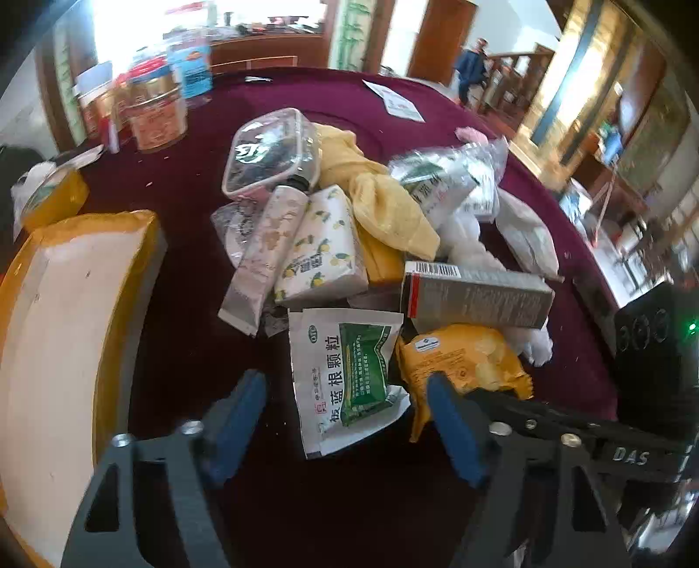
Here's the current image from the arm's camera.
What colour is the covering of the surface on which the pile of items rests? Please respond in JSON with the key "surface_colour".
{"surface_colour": "dark purple"}

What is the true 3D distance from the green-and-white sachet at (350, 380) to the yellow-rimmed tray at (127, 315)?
Close to 138 mm.

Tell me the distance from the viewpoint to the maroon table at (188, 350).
It's about 147 mm away.

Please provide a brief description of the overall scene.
A pile of assorted packets, a tube, boxes and soft items lies on a dark, purple-toned table, with a yellow-edged white container to the left. The dark jaws of a gripper extend into the foreground. An indoor space with a person and wooden furnishings is visible in the background.

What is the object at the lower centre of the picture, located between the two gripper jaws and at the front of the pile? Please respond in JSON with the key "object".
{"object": "white and green sachet with Chinese text"}

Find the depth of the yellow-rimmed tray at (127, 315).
122 mm, roughly.

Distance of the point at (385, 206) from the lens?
I'd say 171 mm.

